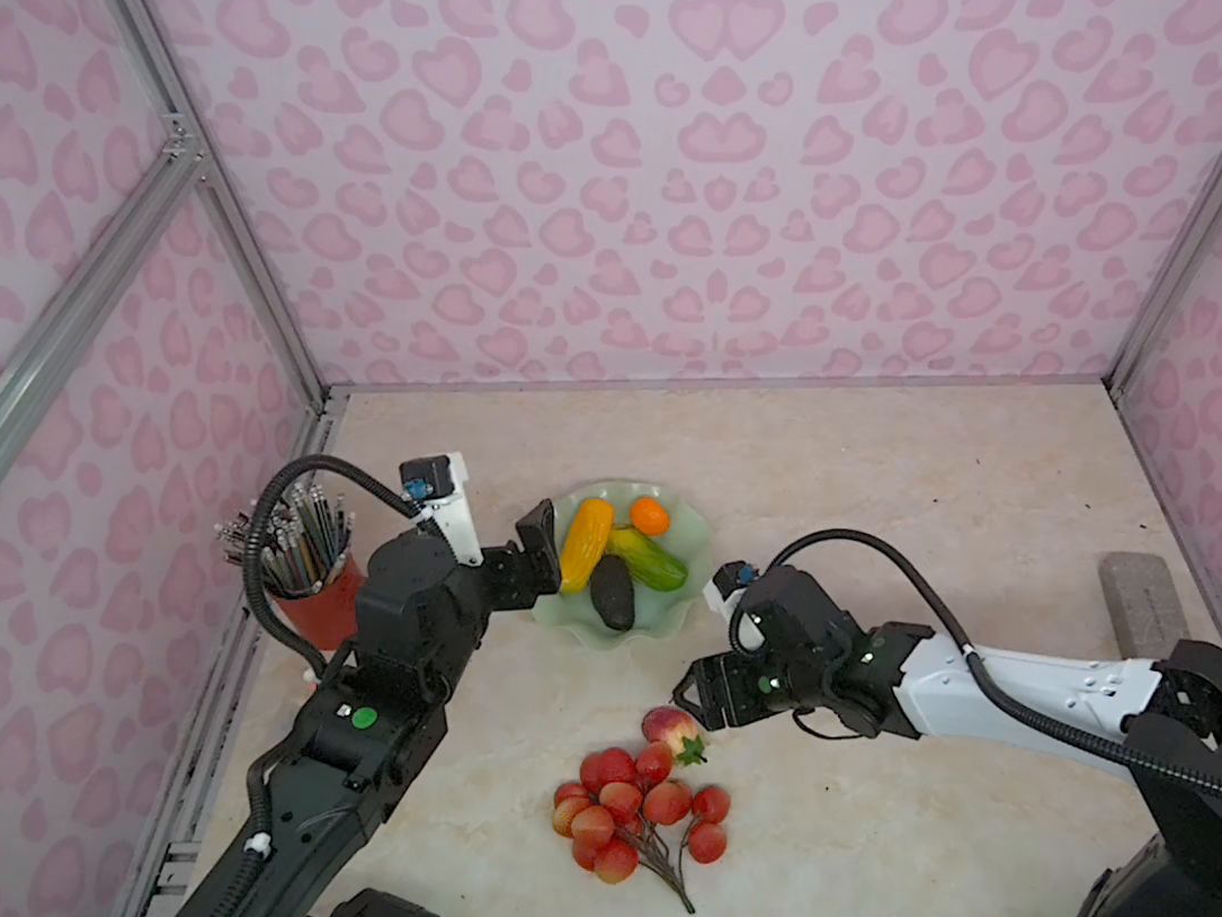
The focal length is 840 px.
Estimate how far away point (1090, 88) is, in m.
0.942
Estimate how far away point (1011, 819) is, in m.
0.849
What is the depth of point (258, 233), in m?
1.063
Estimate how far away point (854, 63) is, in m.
0.923
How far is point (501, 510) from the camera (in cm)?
110.2
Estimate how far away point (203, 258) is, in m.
1.006
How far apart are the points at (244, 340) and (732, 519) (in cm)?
67.9
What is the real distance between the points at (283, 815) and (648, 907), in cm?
43.1
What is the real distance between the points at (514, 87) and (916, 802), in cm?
87.9
